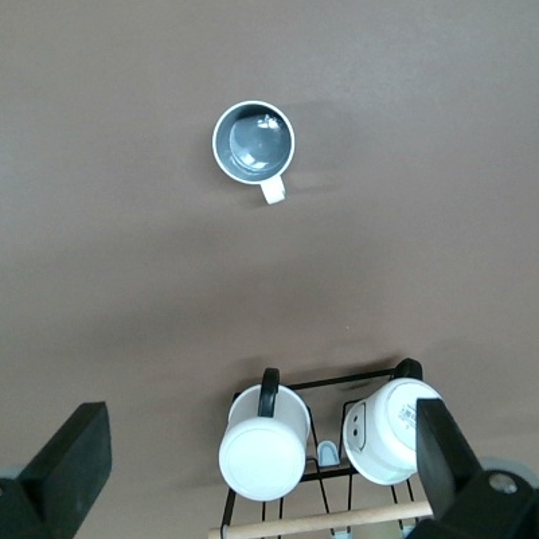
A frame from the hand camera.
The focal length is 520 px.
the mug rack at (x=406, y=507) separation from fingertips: 17.2 in
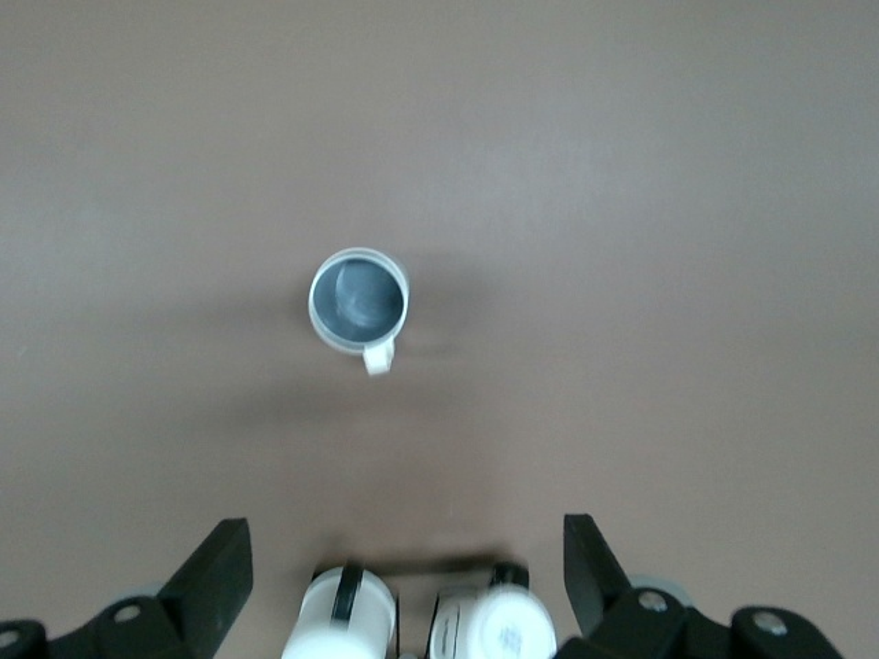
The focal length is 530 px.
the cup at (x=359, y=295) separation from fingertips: 15.1 in
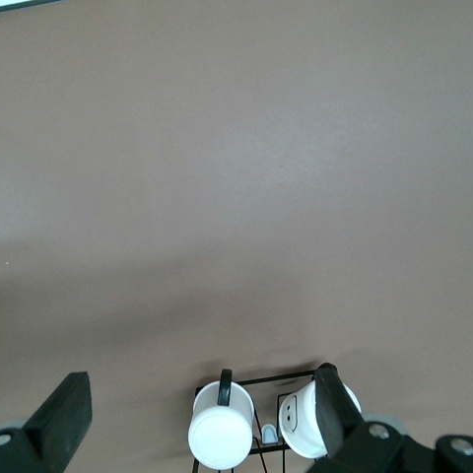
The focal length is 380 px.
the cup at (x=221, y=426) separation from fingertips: 15.7 in
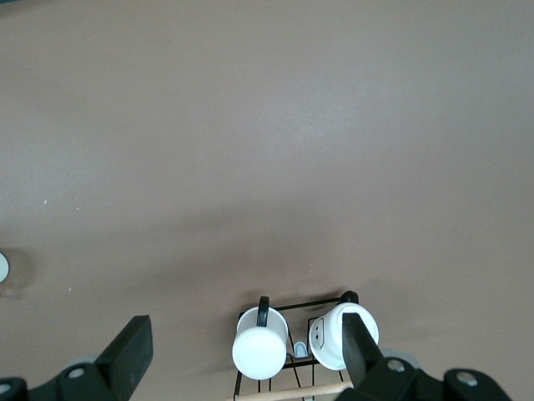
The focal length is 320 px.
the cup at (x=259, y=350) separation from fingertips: 15.6 in
